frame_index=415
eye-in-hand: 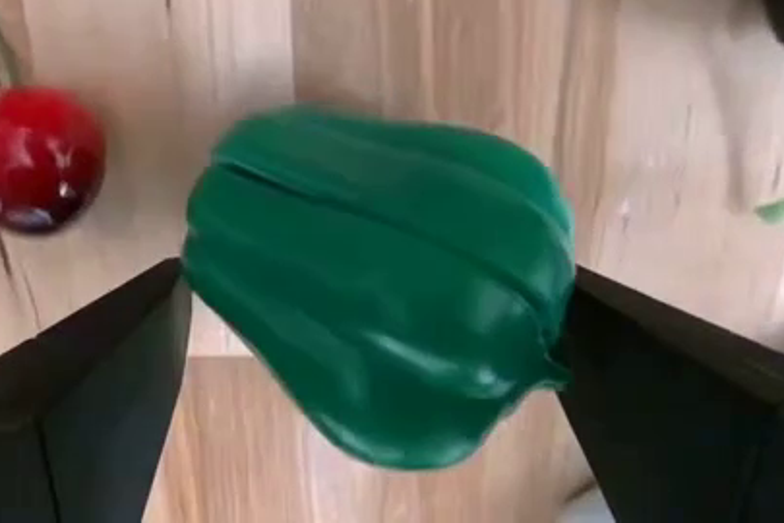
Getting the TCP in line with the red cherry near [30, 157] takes 52 mm to the left and 25 mm up.
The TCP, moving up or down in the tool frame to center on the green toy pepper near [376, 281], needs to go 15 mm up.
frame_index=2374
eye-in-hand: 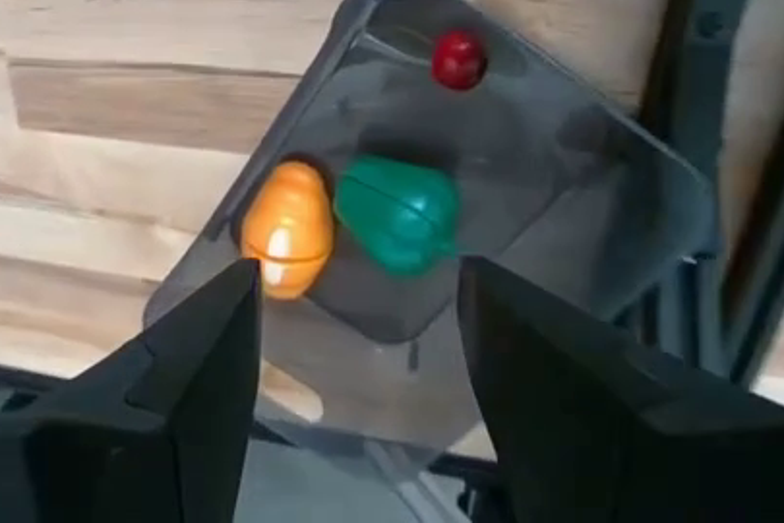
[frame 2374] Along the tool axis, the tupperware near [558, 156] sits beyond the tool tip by 173 mm.
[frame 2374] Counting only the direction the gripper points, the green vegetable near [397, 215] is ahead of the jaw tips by 146 mm.
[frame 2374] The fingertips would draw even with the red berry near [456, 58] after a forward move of 157 mm.
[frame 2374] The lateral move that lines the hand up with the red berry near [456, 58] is 48 mm to the right.
